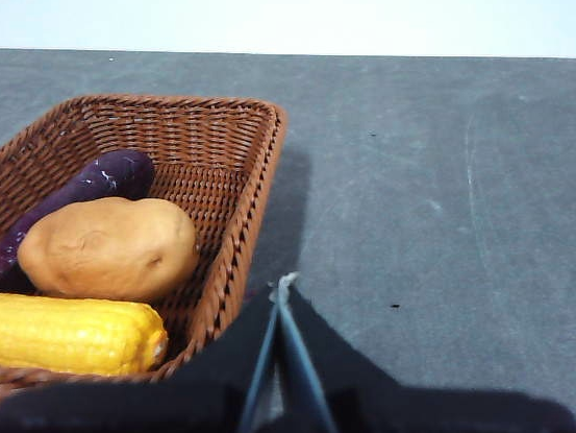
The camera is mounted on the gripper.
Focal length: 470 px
Operator: What is the distance between the camera and the basket located at (x=254, y=178) (meters)? Tell me briefly.
Robot: It's 0.300 metres away.
Operator: Where along the depth axis is the spot at (x=8, y=305), counting from the camera (meters)? Tell me briefly.
Robot: The spot at (x=8, y=305) sits about 0.221 metres away.
